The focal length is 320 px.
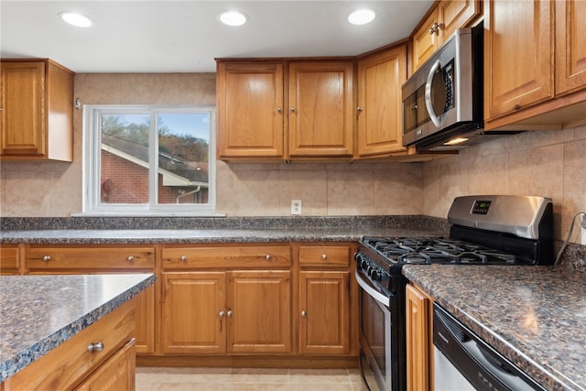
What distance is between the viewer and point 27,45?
2.12 meters

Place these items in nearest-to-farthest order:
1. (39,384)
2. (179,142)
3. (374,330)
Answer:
(39,384)
(374,330)
(179,142)

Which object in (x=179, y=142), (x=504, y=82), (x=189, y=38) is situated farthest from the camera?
(x=179, y=142)

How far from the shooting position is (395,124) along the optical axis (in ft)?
6.75

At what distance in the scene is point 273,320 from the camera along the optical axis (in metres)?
2.04

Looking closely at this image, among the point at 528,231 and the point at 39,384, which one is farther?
the point at 528,231

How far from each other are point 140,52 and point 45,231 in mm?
1536

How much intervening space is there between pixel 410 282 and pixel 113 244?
1782mm

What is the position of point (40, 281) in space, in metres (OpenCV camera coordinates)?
(-0.79, 0.27, 1.00)

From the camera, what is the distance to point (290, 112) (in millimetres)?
2254

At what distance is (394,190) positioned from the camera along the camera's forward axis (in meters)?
2.59

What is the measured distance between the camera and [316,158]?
90.7 inches

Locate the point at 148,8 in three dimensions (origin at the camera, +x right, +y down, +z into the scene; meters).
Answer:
(-0.76, -0.99, 1.70)

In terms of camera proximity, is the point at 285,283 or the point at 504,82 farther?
the point at 285,283

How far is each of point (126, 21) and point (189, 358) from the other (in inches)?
82.7

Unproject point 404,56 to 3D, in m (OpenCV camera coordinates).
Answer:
(0.71, -0.88, 2.03)

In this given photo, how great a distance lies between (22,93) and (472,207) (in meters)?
3.10

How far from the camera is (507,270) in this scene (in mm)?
1163

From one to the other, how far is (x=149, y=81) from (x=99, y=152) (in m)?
0.75

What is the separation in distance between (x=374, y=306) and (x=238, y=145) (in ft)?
4.51

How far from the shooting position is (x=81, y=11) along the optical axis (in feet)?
5.66

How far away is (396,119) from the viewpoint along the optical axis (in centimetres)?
205

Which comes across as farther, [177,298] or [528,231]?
[177,298]
